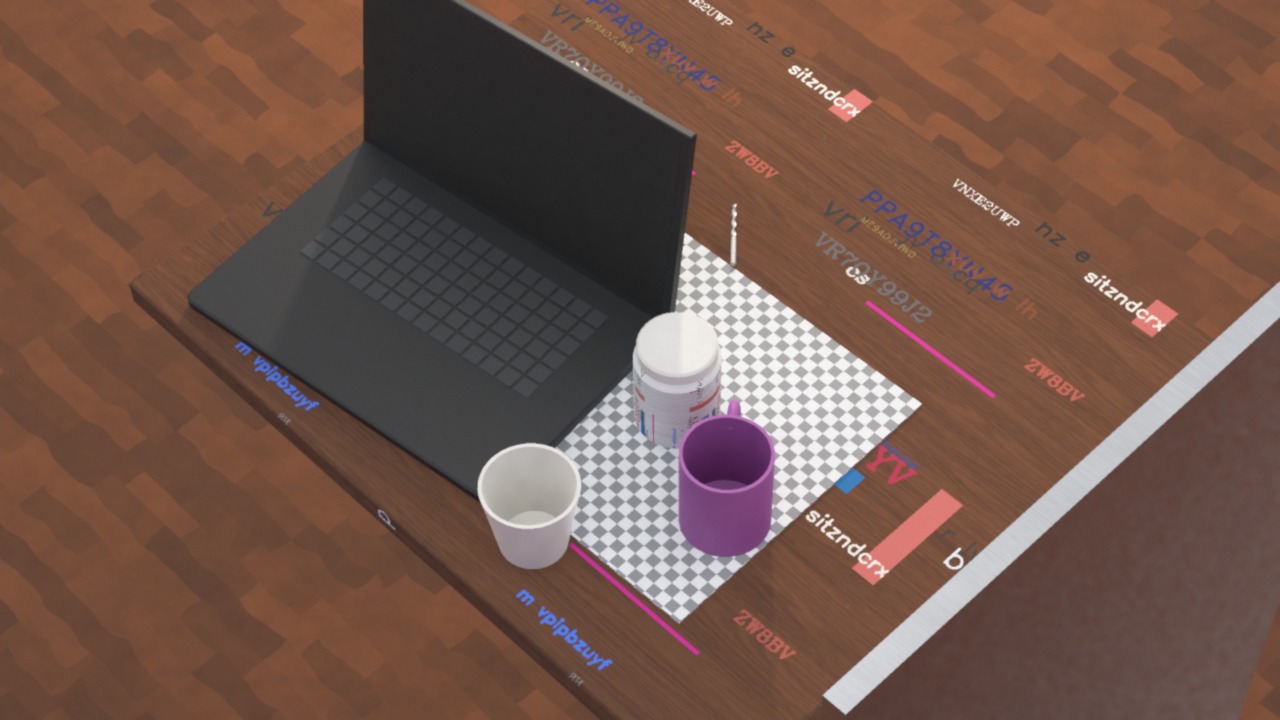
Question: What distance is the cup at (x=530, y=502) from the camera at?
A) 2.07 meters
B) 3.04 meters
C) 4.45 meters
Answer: A

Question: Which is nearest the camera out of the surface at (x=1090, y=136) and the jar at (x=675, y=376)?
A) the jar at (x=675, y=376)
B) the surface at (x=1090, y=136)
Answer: A

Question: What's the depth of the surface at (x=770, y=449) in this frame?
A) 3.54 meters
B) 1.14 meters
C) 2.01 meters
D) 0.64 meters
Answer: C

